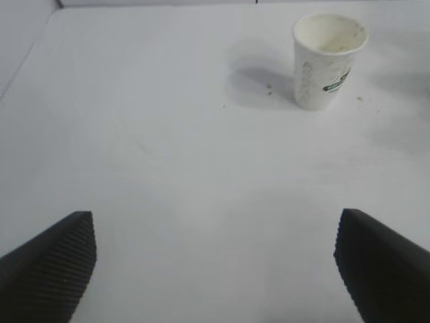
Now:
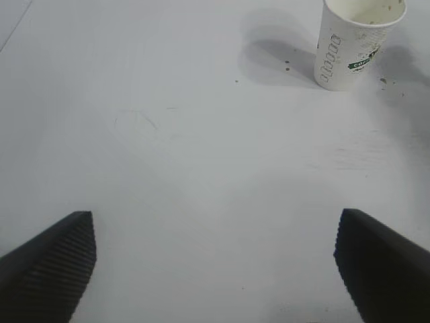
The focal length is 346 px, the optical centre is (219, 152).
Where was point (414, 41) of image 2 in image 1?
[386, 60]
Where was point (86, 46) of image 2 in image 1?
[82, 82]
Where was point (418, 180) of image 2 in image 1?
[395, 191]
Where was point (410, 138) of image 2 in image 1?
[386, 151]
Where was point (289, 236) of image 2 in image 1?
[276, 251]
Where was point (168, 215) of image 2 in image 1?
[162, 238]
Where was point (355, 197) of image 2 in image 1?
[336, 210]
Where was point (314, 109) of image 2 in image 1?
[295, 129]
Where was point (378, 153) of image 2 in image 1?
[356, 167]
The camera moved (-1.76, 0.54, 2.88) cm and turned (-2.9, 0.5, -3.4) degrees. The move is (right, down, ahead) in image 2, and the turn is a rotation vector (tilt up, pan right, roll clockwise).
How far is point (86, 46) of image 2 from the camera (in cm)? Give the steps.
Match in image 1: (82, 82)
Lens distortion: small
Without the rotation = (82, 82) rotated by (2.9, -0.5, 3.4) degrees = (82, 55)
Shift in y = 55 - 46 = 9 px, too small to triangulate
Depth by eye ≈ 50.6 cm
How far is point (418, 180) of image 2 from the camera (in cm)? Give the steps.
Match in image 1: (395, 191)
Lens distortion: small
Without the rotation = (395, 191) rotated by (2.9, -0.5, 3.4) degrees = (388, 183)
Shift in x = 388 - 418 = -30 px
Pixels from centre = 388 - 219 = 169 px
Depth = (focal length · move right - pixels from centre · move ahead) / shift = (346 · (-1.76) - 169 · 2.88) / (-30) = (-608.96 - 486.72) / (-30) = -1095.68 / (-30) = 36.5 cm
